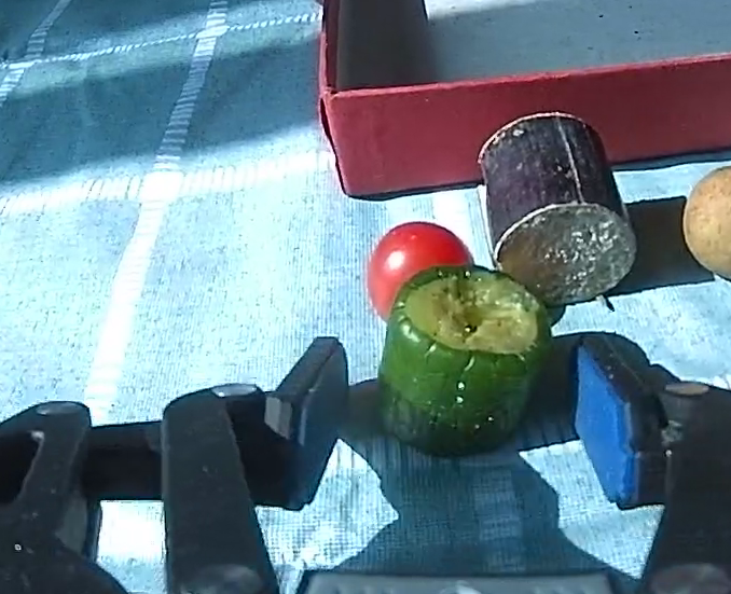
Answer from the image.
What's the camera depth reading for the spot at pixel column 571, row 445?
6 inches

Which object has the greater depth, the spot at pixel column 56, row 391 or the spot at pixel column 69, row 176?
the spot at pixel column 69, row 176

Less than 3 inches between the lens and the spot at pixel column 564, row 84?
no

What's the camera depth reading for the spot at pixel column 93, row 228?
9 inches

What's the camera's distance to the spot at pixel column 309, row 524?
6 inches

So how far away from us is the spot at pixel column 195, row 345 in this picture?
8 inches

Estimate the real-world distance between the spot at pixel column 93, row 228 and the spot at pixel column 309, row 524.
5 inches

